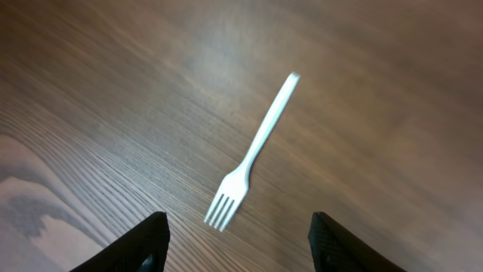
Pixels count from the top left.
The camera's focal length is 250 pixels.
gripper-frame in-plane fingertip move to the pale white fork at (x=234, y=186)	0.7 centimetres left, then 8.5 centimetres down.
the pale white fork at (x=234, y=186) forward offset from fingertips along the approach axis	13.4 centimetres.
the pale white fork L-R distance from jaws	0.7 centimetres left.
